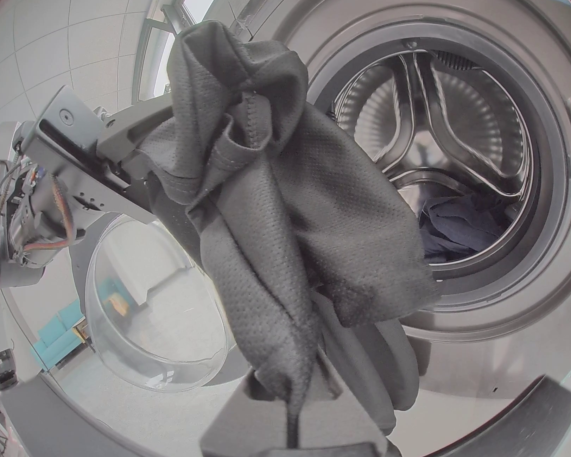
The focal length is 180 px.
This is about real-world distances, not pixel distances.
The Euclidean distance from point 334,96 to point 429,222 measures 27.1 cm.
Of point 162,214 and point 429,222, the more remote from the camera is point 429,222.
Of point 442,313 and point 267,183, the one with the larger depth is point 442,313.
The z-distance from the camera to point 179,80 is 4.9 cm.
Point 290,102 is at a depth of 7.5 cm.
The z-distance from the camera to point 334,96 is 18.9 cm.
